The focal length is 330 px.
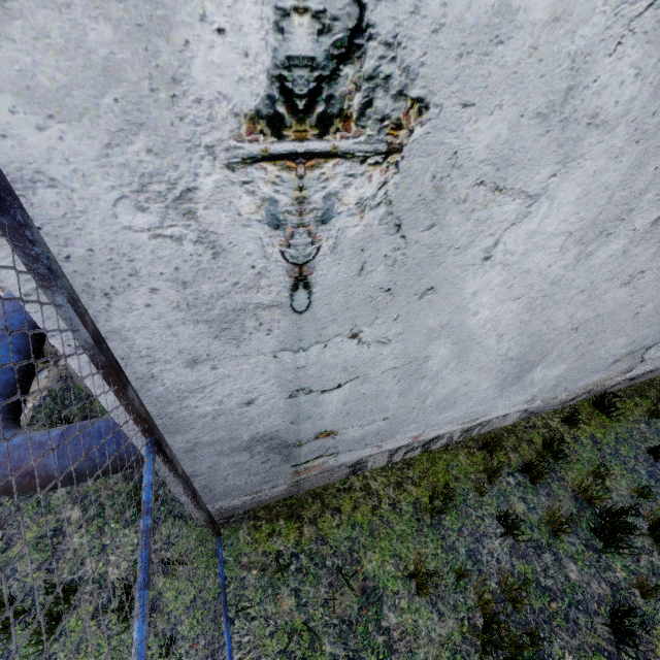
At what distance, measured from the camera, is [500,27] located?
1.23 meters

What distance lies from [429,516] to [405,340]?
276 centimetres

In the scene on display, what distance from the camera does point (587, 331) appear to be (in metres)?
3.48

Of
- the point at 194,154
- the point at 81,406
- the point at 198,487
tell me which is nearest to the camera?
the point at 194,154

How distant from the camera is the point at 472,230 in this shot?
191cm

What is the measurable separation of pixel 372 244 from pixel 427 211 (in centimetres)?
32

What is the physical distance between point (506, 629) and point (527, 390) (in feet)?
8.06

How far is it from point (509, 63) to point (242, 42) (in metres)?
1.06

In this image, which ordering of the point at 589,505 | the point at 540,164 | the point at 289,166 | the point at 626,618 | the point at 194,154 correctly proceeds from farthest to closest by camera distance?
1. the point at 589,505
2. the point at 626,618
3. the point at 540,164
4. the point at 289,166
5. the point at 194,154

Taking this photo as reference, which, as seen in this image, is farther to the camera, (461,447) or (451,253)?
(461,447)

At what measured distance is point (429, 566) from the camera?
12.1 ft

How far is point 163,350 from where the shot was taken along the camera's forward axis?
180 cm

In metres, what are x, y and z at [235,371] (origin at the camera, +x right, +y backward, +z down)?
(-0.60, -2.12, 0.27)

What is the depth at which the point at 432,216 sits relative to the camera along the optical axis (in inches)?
68.7

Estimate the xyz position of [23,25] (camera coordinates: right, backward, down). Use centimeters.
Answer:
(-81, -87, -80)

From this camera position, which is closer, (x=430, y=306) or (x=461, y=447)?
(x=430, y=306)

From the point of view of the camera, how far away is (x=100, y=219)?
1.25m

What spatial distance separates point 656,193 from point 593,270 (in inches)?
24.7

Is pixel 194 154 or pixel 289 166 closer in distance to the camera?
pixel 194 154

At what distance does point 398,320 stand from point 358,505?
9.38 feet

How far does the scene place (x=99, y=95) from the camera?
1008 millimetres

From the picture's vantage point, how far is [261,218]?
1.45 meters

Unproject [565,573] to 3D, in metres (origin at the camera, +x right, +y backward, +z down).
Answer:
(2.65, -3.71, 2.75)
